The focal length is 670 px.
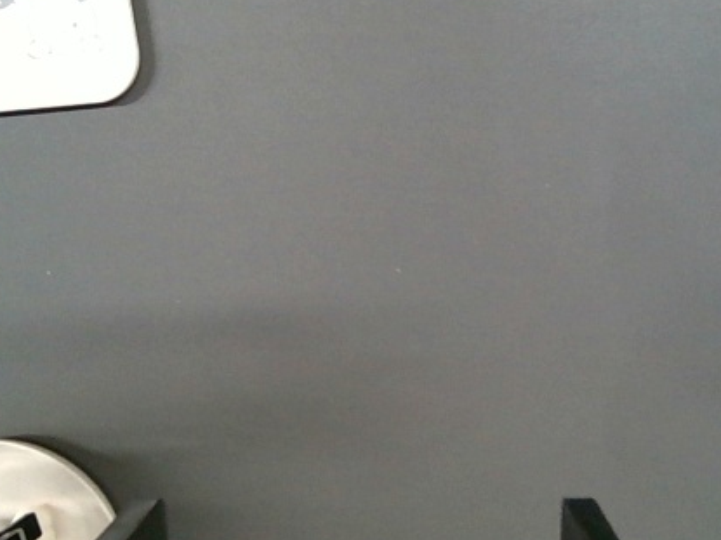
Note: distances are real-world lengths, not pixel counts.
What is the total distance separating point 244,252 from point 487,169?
0.20 m

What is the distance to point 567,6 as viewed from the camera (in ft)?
1.47

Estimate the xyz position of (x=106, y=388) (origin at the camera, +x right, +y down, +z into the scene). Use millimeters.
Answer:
(-212, 99, 571)

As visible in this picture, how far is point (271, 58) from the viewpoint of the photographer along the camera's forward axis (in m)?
0.49

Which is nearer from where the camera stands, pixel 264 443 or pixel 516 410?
pixel 516 410

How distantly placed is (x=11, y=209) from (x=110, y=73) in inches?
5.47

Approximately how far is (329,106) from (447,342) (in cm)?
19.8

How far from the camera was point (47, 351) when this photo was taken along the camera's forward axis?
1.870 ft

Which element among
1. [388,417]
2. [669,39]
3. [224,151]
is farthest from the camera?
[388,417]

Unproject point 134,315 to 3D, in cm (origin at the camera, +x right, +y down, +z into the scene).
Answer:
(-18.1, 3.7, 55.0)

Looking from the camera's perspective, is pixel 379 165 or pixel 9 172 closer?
pixel 379 165

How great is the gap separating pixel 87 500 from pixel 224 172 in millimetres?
313

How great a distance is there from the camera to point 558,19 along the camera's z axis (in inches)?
17.76

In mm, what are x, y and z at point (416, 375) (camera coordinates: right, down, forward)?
(44, 84, 528)

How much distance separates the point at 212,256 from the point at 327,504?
230mm

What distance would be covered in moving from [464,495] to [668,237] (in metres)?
0.26

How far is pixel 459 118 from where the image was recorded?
477 mm

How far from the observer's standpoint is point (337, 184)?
1.643 ft

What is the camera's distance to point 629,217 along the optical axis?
47.5 cm

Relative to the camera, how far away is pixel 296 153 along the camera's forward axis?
50.0cm

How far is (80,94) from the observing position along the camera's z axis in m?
0.51

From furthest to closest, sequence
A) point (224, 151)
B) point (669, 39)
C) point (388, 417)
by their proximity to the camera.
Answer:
point (388, 417)
point (224, 151)
point (669, 39)

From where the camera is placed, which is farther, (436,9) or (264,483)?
(264,483)
